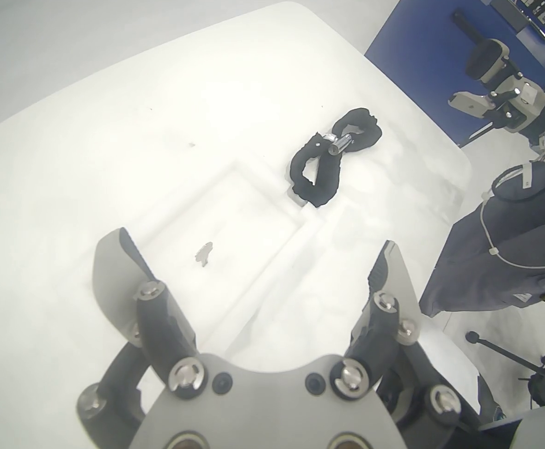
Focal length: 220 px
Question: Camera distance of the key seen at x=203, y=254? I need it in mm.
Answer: 263 mm.

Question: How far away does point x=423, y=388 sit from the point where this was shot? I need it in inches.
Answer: Point x=423, y=388 sits about 2.7 in away.

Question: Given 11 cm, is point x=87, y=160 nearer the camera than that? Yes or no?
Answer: No.

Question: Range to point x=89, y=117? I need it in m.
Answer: Around 0.288 m.

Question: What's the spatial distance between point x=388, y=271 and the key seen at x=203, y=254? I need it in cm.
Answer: Approximately 21.3 cm.

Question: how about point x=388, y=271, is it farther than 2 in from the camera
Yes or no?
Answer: Yes.

